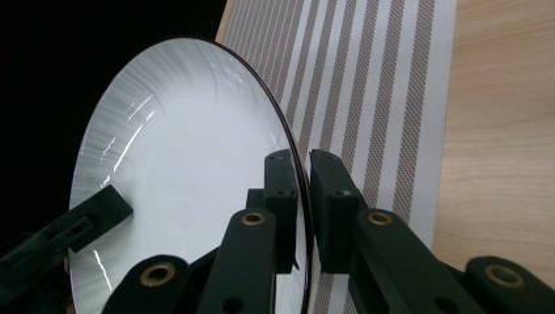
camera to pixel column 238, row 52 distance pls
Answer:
About 37.3 cm
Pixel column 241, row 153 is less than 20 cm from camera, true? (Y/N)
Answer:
Y
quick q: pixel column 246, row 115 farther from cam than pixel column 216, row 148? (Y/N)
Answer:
N
